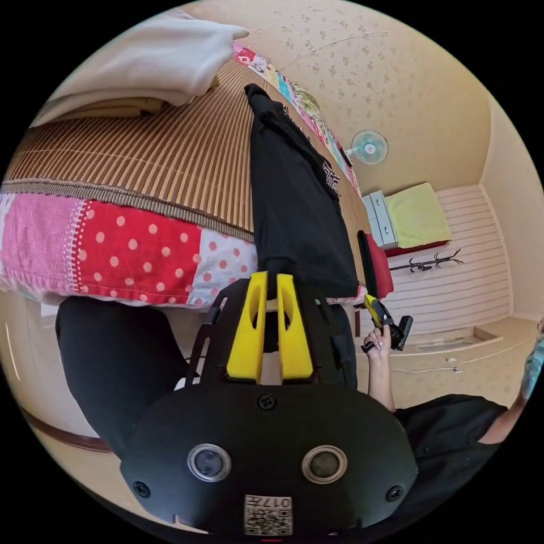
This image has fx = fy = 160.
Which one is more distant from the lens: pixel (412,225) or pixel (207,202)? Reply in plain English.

For pixel (412,225) versus pixel (207,202), the deeper object is pixel (412,225).

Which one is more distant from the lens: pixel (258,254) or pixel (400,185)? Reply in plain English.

For pixel (258,254) versus pixel (400,185), the deeper object is pixel (400,185).

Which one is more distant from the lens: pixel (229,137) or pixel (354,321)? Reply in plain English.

For pixel (229,137) versus pixel (354,321), the deeper object is pixel (354,321).

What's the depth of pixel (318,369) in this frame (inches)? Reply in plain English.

Pixel (318,369) appears at a camera distance of 2.4 inches.

